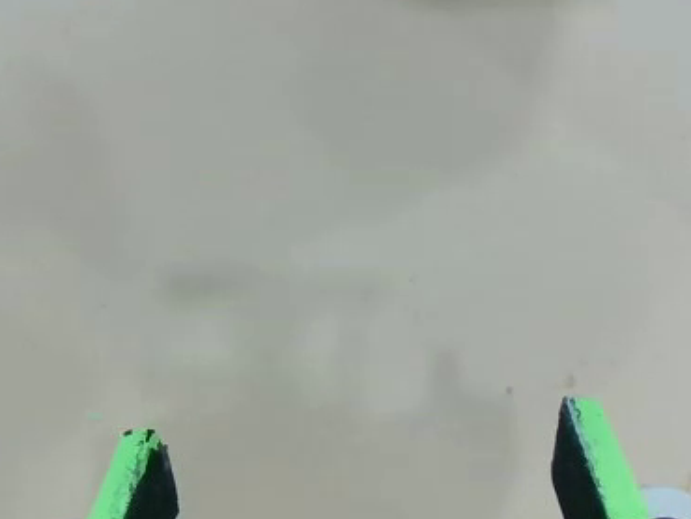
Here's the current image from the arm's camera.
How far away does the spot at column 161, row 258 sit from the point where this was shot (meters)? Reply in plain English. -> Looking through the camera, the spot at column 161, row 258 is about 0.246 metres away.
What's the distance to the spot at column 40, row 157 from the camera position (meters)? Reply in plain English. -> The spot at column 40, row 157 sits 0.243 metres from the camera.
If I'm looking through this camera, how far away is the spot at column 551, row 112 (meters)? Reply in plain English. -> The distance between the camera and the spot at column 551, row 112 comes out to 0.276 metres.
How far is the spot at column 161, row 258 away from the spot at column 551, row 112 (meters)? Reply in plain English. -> Taking depth into account, the spot at column 161, row 258 and the spot at column 551, row 112 are 0.171 metres apart.
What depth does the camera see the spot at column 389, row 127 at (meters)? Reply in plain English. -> Relative to the camera, the spot at column 389, row 127 sits at a depth of 0.265 metres.
